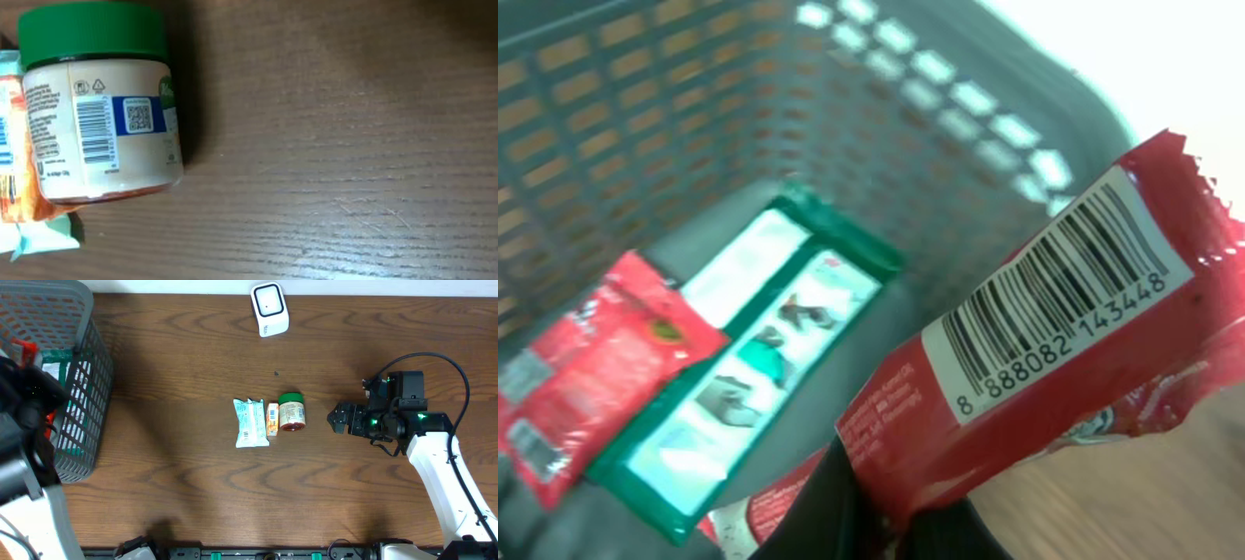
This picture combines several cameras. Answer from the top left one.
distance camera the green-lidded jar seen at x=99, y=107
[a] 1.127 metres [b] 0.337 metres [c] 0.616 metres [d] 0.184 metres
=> [d]
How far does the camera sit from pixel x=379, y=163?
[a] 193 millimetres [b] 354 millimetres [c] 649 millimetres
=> [a]
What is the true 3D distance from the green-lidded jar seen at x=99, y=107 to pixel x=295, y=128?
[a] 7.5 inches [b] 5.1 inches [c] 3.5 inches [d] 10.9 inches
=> [c]
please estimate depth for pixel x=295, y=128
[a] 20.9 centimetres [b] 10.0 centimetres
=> [a]
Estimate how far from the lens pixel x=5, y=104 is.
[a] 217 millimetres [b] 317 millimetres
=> [a]
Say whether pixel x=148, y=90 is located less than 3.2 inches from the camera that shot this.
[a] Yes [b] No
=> [b]
